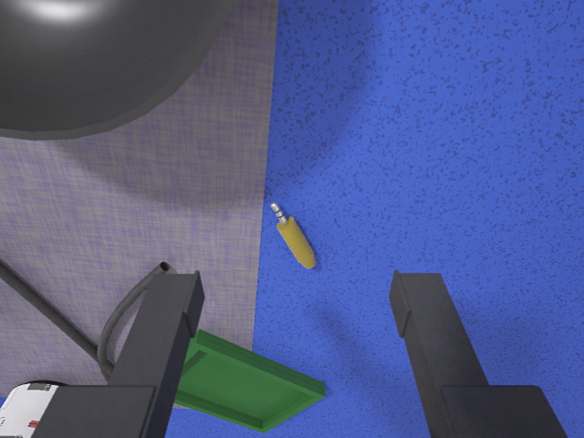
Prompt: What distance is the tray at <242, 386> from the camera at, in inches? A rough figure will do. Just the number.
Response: 12

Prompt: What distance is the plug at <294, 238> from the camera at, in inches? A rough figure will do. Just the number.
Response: 8

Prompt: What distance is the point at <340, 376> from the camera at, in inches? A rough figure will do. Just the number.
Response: 11

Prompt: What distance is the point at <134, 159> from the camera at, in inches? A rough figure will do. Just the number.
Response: 7

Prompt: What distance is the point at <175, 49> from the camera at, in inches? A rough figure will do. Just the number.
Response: 4

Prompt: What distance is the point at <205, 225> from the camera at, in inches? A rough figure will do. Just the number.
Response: 8

